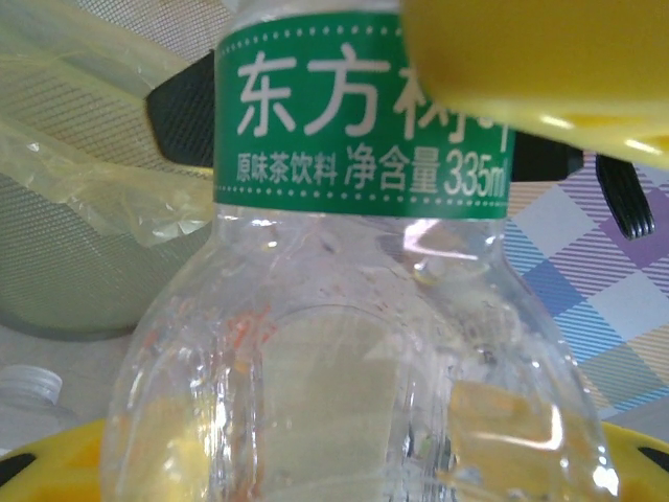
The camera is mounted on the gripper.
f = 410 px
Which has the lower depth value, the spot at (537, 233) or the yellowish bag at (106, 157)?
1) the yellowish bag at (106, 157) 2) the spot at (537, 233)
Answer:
1
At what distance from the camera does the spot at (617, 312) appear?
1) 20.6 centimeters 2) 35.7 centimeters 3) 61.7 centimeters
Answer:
3
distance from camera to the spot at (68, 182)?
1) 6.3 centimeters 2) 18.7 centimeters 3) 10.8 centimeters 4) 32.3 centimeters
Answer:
2
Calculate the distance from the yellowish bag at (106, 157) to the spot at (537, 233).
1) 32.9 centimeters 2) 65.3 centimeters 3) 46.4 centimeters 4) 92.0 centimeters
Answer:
2
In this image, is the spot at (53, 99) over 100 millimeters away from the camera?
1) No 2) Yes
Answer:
2
